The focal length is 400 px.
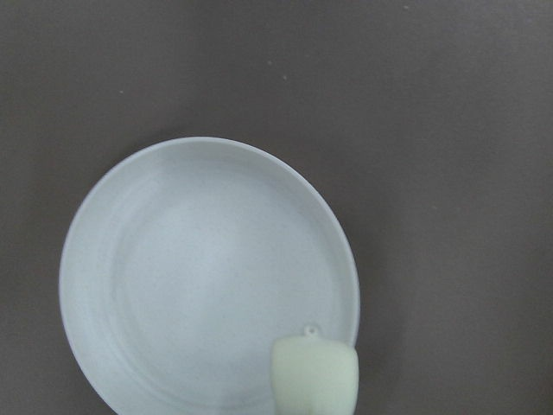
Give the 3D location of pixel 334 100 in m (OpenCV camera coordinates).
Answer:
(0.038, -0.069, 0.262)

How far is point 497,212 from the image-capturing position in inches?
9.71

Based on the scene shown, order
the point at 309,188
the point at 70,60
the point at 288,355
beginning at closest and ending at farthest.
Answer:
the point at 288,355 → the point at 309,188 → the point at 70,60

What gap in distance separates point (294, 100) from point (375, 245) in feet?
0.360

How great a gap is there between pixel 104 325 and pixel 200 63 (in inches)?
7.67

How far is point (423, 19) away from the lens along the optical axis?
25.1cm

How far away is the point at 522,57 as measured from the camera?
24.2cm

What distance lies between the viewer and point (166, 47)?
28.1 centimetres

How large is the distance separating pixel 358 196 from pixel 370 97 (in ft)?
0.212

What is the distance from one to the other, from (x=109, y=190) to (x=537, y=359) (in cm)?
29.2

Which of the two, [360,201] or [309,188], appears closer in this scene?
[309,188]

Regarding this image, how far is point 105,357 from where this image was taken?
0.276 metres

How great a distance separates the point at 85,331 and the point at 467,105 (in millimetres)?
292

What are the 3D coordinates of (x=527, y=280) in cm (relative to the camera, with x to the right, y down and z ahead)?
(15.3, 4.6, 24.5)

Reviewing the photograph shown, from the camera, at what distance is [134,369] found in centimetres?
27.9

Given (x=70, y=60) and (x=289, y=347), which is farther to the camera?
(x=70, y=60)

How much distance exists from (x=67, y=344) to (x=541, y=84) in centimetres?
36.9

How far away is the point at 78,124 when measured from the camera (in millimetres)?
294

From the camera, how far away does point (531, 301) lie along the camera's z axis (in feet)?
0.802

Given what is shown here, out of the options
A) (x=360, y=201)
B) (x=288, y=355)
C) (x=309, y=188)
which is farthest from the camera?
(x=360, y=201)

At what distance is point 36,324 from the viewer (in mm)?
303

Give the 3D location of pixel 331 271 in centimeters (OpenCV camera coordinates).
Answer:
(3.4, 4.2, 25.5)
